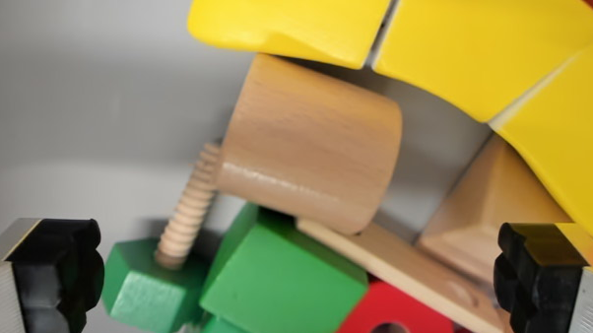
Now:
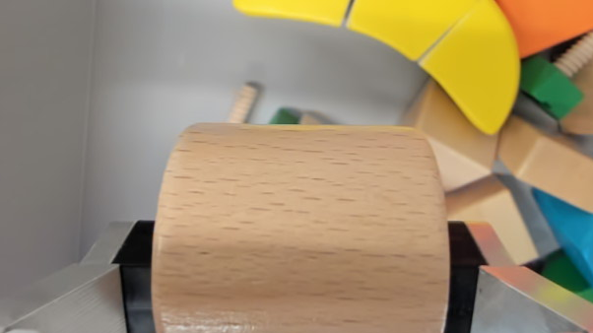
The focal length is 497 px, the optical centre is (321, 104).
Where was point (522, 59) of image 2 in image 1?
out of view
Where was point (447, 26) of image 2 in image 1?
[546, 68]
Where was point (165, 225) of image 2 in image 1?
moved
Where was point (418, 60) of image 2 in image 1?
[490, 122]
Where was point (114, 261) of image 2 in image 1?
on the gripper
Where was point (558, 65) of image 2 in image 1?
out of view
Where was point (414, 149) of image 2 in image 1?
moved
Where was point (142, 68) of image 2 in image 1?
[50, 124]
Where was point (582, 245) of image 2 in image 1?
out of view
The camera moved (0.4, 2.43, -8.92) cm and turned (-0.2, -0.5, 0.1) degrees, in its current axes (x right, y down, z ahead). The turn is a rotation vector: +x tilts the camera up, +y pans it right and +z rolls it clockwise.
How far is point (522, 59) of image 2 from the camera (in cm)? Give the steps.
In image 1: out of view, so can't triangulate
Depth by eye ≈ 24.6 cm
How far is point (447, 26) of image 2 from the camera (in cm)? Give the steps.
In image 1: (546, 68)
Lens distortion: small
Without the rotation = (546, 68) rotated by (0.2, 0.5, -0.1) degrees = (551, 66)
Shift in x = 551 − 447 = 104 px
Pixels from centre = 551 − 321 = 230 px
Depth = (focal length × move right − pixels from centre × move ahead) ÷ shift = (497 × 0.4 − 230 × (-8.92)) ÷ 104 = (198.8 − (-2051.6)) ÷ 104 = 2250.4 ÷ 104 = 21.6 cm
